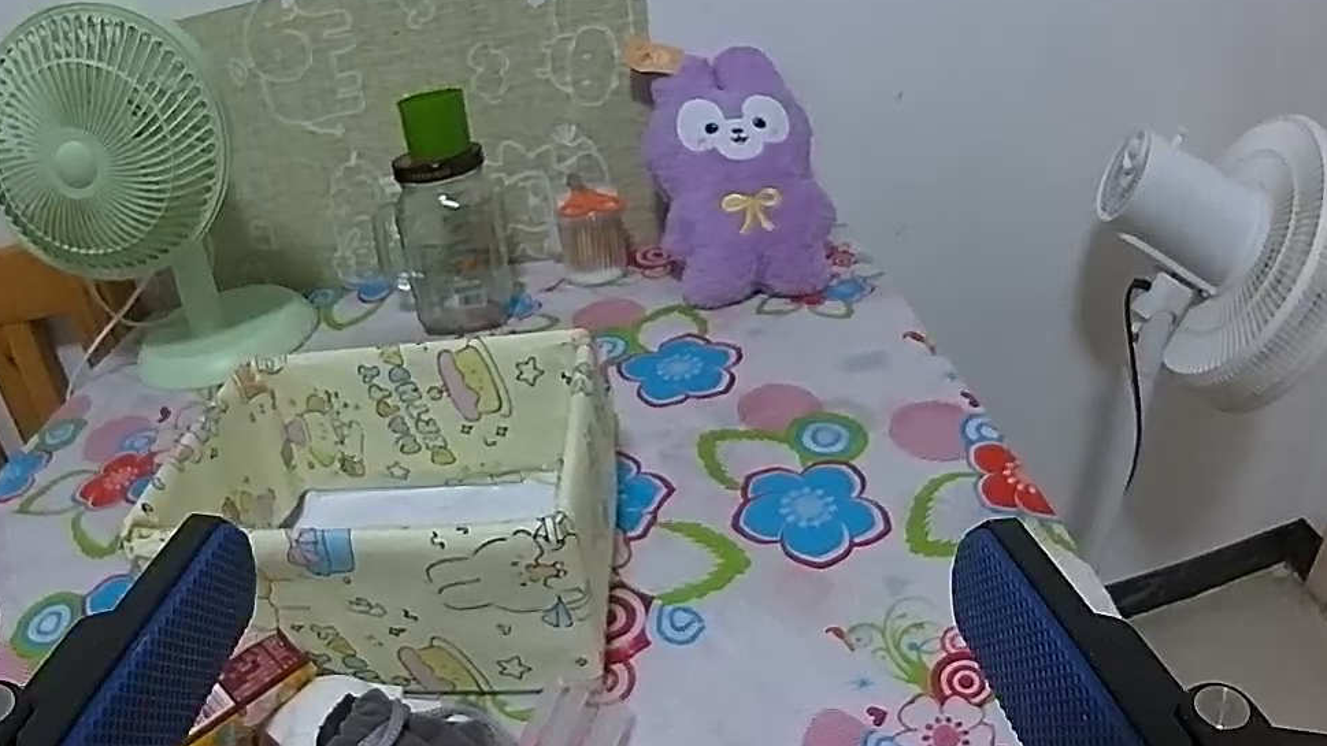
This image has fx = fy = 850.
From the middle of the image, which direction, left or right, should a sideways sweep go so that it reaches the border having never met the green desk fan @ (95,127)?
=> right
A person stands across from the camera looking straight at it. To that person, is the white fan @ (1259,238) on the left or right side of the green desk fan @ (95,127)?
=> left
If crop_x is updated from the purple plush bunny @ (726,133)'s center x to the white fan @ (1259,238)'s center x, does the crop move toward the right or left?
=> right
